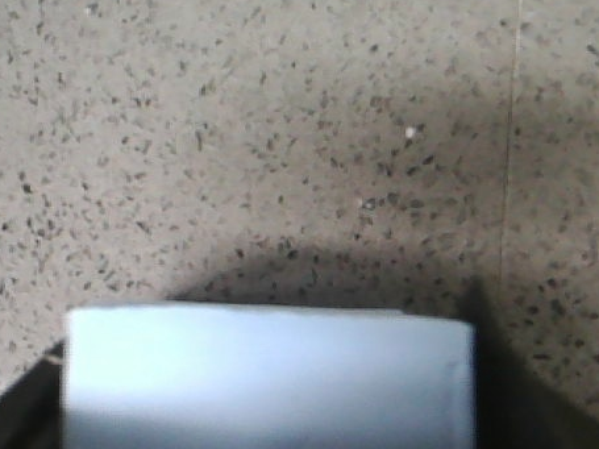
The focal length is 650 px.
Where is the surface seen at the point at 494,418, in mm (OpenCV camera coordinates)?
(25, 25, 89)

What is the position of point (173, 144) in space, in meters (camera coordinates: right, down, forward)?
(-0.032, -0.020, 0.162)

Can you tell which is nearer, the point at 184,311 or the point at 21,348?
the point at 184,311

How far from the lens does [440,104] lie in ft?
0.529

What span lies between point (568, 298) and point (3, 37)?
6.11 inches

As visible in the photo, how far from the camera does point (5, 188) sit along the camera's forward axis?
161 millimetres

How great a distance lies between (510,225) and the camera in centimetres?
15.7

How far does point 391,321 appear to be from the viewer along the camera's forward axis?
0.315 feet

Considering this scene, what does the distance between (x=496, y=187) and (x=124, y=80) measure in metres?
0.097

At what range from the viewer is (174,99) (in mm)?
163

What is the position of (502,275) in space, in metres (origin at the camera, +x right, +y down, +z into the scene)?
(0.047, 0.012, 0.156)

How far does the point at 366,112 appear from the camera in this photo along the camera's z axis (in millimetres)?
161

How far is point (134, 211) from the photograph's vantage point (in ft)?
0.524

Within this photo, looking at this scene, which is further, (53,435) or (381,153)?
(381,153)

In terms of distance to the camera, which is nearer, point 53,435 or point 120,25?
point 53,435

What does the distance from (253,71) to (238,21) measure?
0.046ft

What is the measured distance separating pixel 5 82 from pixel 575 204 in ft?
0.476

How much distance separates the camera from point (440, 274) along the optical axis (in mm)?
156

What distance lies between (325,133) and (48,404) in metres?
0.096

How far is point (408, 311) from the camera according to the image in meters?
0.155

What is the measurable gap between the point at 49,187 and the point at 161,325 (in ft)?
0.269
